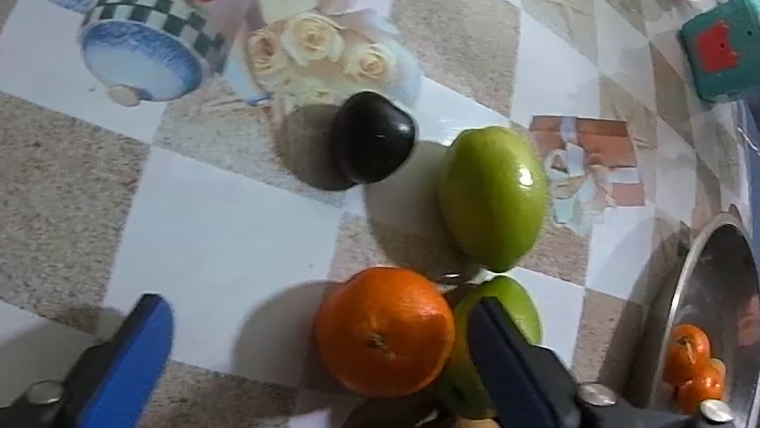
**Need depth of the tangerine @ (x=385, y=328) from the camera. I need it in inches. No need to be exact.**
Looks like 5 in.

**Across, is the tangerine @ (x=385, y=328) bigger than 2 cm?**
yep

